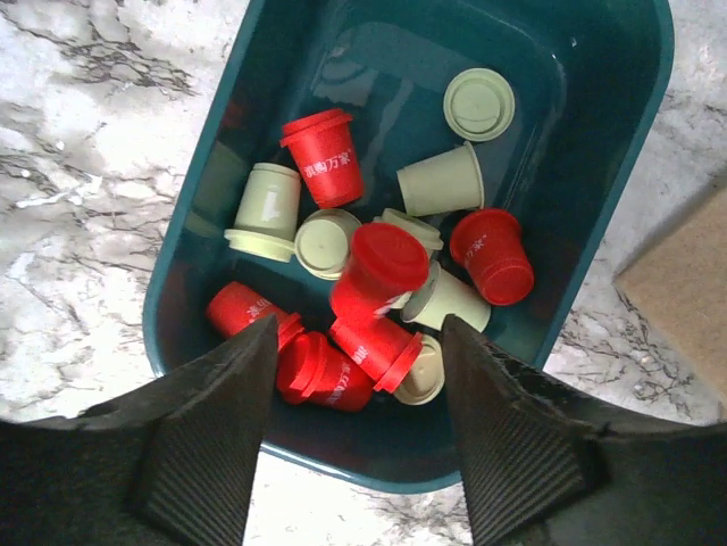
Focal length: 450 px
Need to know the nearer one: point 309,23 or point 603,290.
point 309,23
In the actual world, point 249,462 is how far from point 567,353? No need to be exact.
8 inches
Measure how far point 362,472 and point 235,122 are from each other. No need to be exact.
6 inches
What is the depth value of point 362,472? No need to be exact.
8 inches
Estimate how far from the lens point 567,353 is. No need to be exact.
10 inches
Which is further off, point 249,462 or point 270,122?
point 270,122
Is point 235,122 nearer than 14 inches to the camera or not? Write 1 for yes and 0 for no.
1
